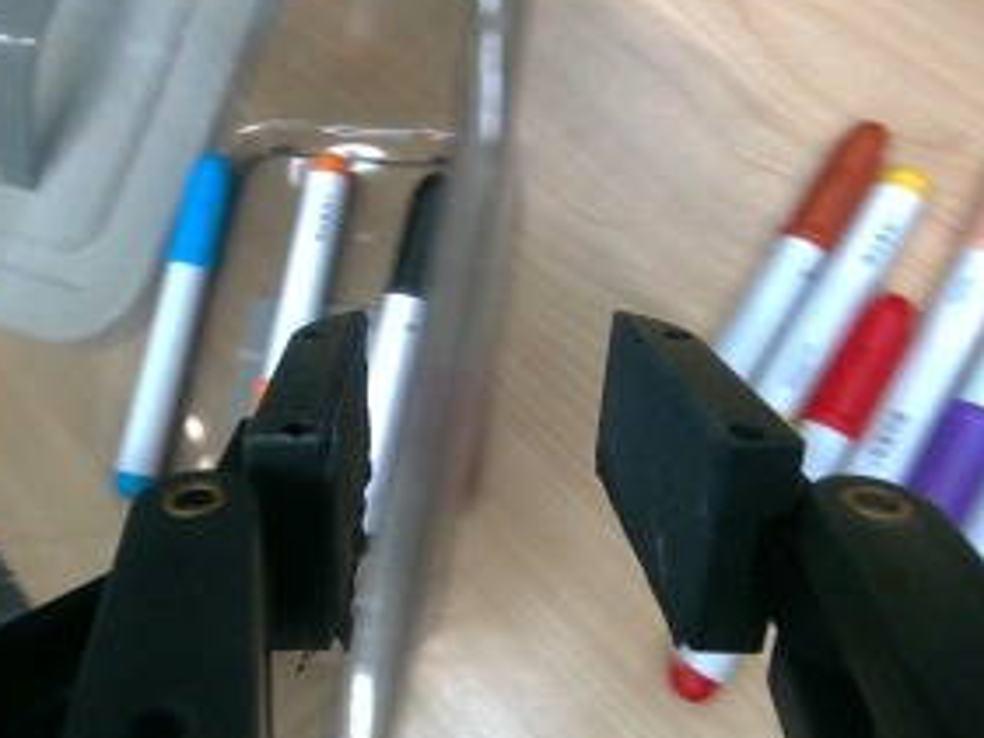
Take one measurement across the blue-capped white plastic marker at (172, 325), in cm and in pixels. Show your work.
True span: about 13.5 cm
Opposite edges: (128, 496), (218, 154)
Span in the image = sqrt((218 - 128)^2 + (496 - 154)^2) = 354 px
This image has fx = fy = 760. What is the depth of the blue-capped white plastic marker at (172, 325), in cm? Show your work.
Depth = focal length * true span / span in the image = 760 * 13.5 / 354 = 29.0 cm
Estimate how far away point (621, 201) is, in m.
0.271
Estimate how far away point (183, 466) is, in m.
0.292
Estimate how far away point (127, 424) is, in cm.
28.6
